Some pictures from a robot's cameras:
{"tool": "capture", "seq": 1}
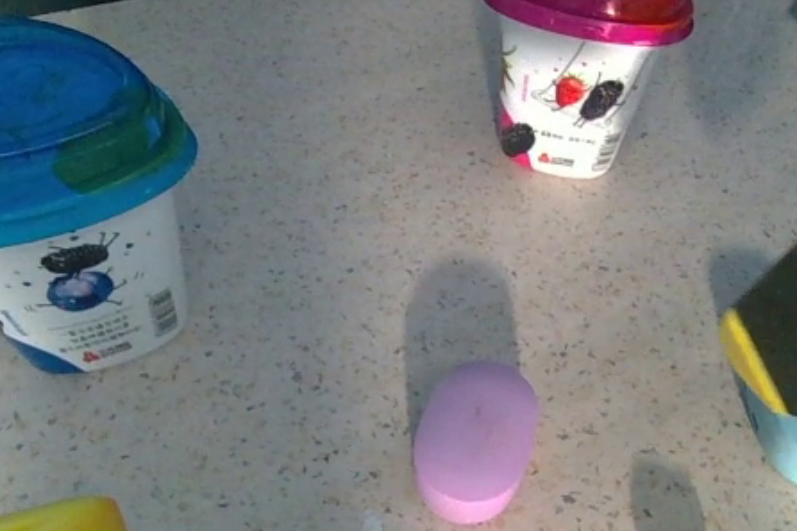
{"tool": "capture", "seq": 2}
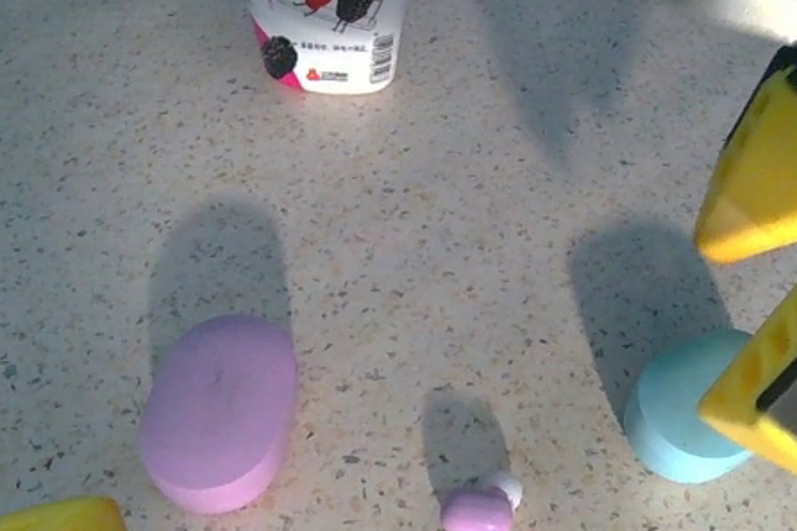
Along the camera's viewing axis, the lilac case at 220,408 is 0.199 m out.
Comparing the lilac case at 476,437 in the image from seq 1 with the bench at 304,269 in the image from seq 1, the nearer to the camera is the lilac case.
